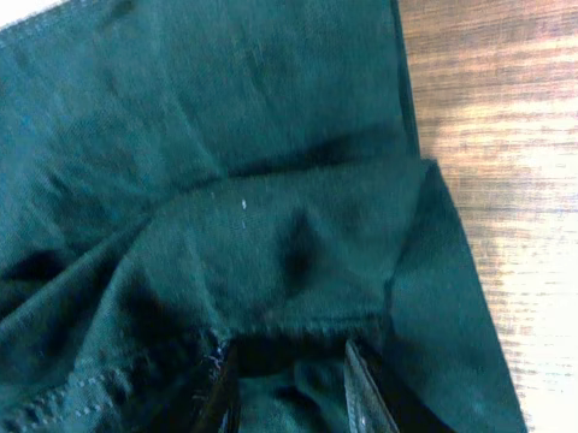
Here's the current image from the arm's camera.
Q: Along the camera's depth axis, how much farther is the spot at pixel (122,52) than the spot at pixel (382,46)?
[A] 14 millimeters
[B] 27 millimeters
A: B
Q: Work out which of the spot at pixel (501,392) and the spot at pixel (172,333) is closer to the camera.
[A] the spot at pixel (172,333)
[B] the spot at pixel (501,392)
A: B
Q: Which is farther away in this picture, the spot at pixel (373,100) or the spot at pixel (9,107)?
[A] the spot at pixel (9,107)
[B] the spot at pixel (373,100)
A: A
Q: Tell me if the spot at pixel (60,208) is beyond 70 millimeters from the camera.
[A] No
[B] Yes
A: B
